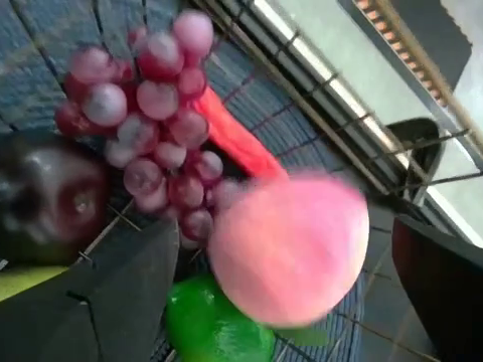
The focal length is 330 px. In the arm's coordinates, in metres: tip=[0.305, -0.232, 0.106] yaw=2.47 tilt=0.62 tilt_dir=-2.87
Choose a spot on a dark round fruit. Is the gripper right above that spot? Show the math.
Dark round fruit: at (31, 201)
Where the gripper would land: (248, 230)
Error right in the picture ≈ -0.086 m
Error up in the picture ≈ 0.011 m
Picture right, in the arm's axes = (cos(yaw), sin(yaw)) = (cos(2.47), sin(2.47)) = (-0.783, 0.622)
Picture up, in the arm's axes = (-sin(yaw), cos(yaw)) = (-0.622, -0.783)
Move = error right · picture right + error up · picture up = -0.086 · (-0.783, 0.622) + 0.011 · (-0.622, -0.783) = (0.060, -0.062) m
Goal = tip + move = (0.305, -0.232) + (0.060, -0.062) = (0.365, -0.294) m
Distance to move = √(0.060² + (-0.062)²) = 0.086 m
Lined up (within 0.02 m)? 0.086 ≥ 0.02, so no
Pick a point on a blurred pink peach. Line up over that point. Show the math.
Blurred pink peach: at (287, 249)
Where the gripper would land: (248, 230)
Error right in the picture ≈ 0.015 m
Error up in the picture ≈ -0.008 m
Picture right, in the arm's axes = (cos(yaw), sin(yaw)) = (cos(2.47), sin(2.47)) = (-0.783, 0.622)
Picture up, in the arm's axes = (-sin(yaw), cos(yaw)) = (-0.622, -0.783)
Move = error right · picture right + error up · picture up = 0.015 · (-0.783, 0.622) + (-0.008) · (-0.622, -0.783) = (-0.007, 0.016) m
Goal = tip + move = (0.305, -0.232) + (-0.007, 0.016) = (0.298, -0.216) m
Distance to move = √((-0.007)² + 0.016²) = 0.017 m
Lined up to begin with (within 0.02 m)? 0.017 < 0.02, so yes
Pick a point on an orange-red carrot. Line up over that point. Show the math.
Orange-red carrot: at (237, 141)
Where the gripper would land: (248, 230)
Error right in the picture ≈ 0.010 m (measured parallel to the ground, though from here the point appears left of the landing spot)
Error up in the picture ≈ 0.052 m
Picture right, in the arm's axes = (cos(yaw), sin(yaw)) = (cos(2.47), sin(2.47)) = (-0.783, 0.622)
Picture up, in the arm's axes = (-sin(yaw), cos(yaw)) = (-0.622, -0.783)
Move = error right · picture right + error up · picture up = 0.010 · (-0.783, 0.622) + 0.052 · (-0.622, -0.783) = (-0.040, -0.034) m
Goal = tip + move = (0.305, -0.232) + (-0.040, -0.034) = (0.265, -0.266) m
Distance to move = √((-0.040)² + (-0.034)²) = 0.052 m
Lined up to begin with (within 0.02 m)? 0.052 ≥ 0.02, so no
